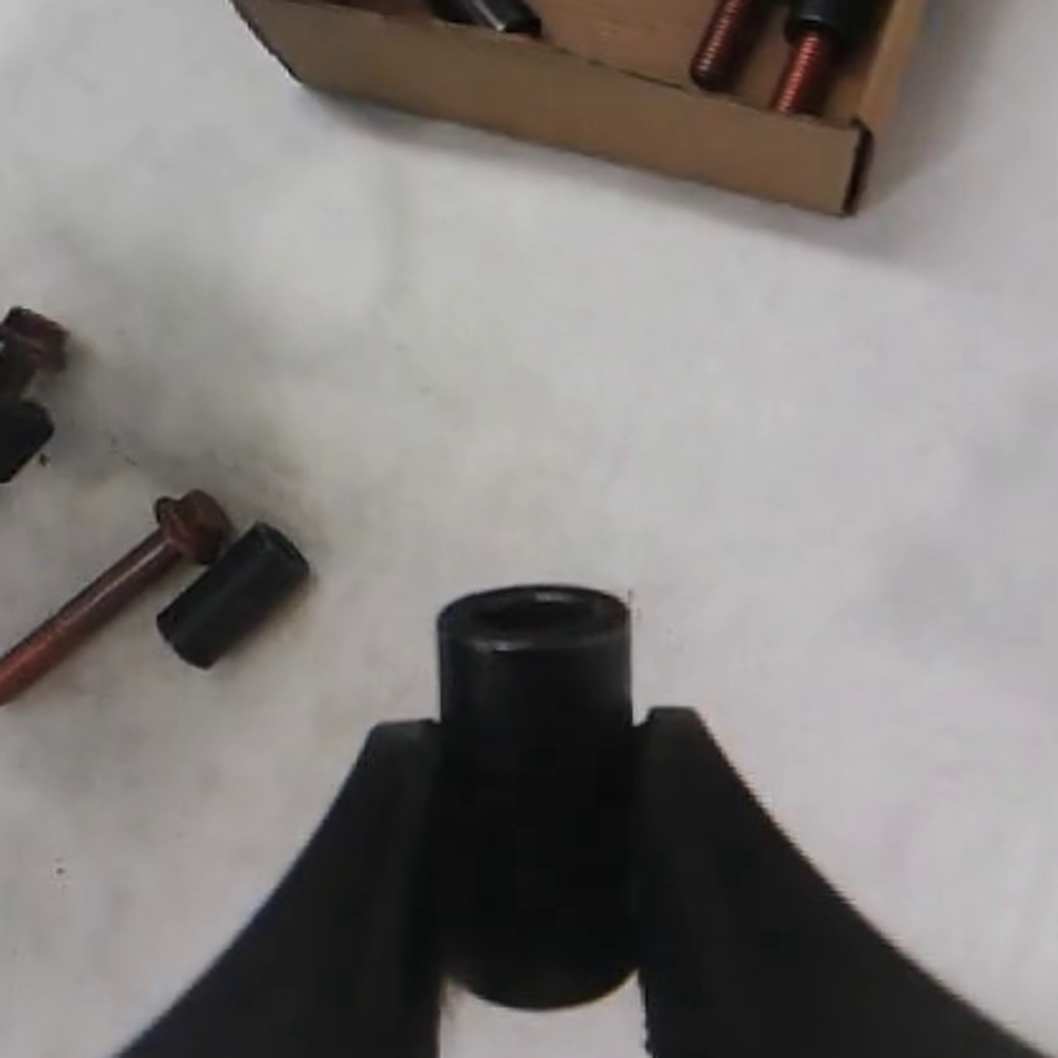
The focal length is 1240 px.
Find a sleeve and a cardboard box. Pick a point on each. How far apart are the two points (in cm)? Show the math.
Sleeve: at (532, 661), depth ≈ 10.3 cm
Cardboard box: at (542, 94), depth ≈ 29.2 cm
Difference in the image plane ≈ 9.8 cm
Depth difference = 29.2 − 10.3 = 18.9 cm
Total distance = √(difference in the image plane² + depth difference²) = √(9.8² + 18.9²) = 21.3 cm
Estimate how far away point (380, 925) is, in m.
0.08
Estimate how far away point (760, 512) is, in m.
0.30
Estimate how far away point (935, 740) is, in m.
0.28
